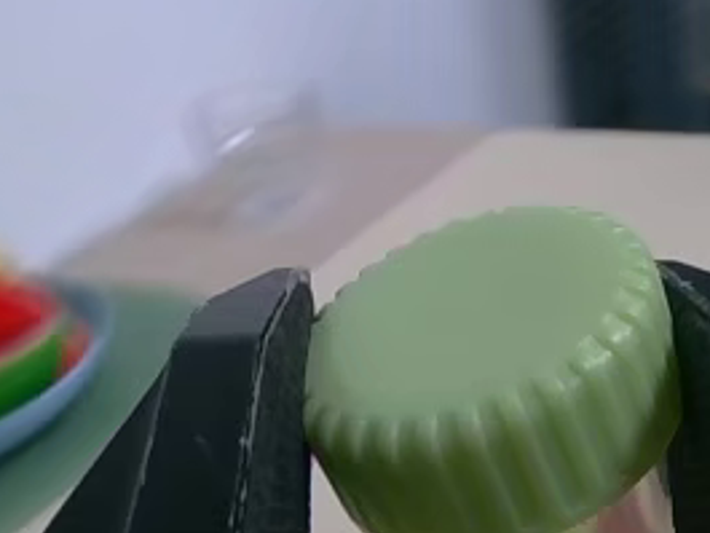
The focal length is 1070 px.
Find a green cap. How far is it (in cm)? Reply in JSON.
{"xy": [494, 381], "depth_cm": 7.8}
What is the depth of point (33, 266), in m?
0.698
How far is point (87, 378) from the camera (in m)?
0.499
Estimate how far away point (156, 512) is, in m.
0.065
